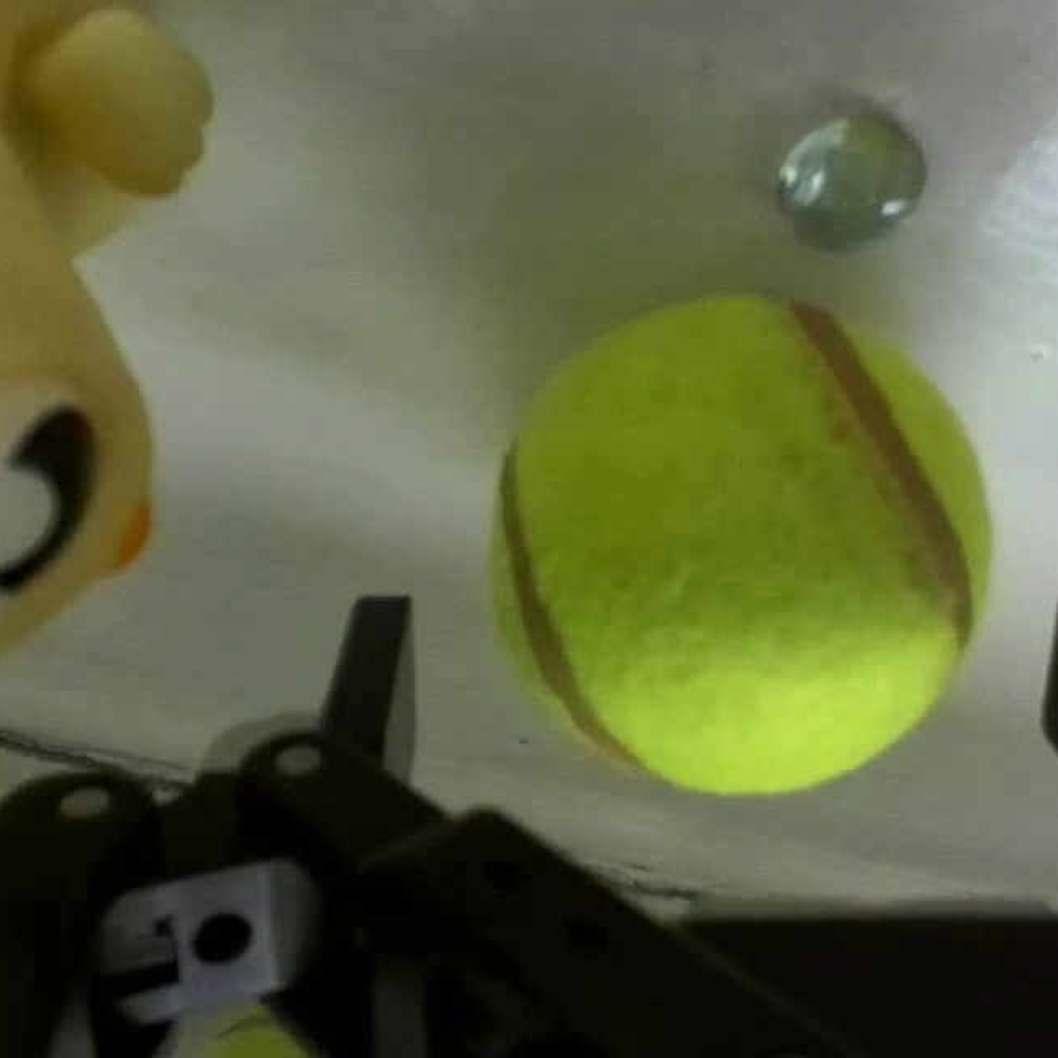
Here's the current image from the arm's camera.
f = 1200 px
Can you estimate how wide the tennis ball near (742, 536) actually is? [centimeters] About 5.6 cm, judging by the image.
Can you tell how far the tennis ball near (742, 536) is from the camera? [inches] The depth is 5.0 in.
